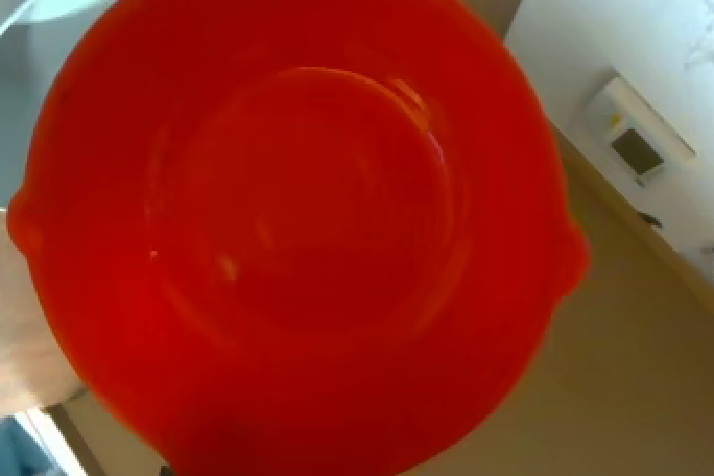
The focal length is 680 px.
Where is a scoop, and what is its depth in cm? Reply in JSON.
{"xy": [299, 236], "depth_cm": 8.0}
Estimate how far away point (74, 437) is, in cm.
100.3
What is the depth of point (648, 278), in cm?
89.7
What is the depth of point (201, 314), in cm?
7.9
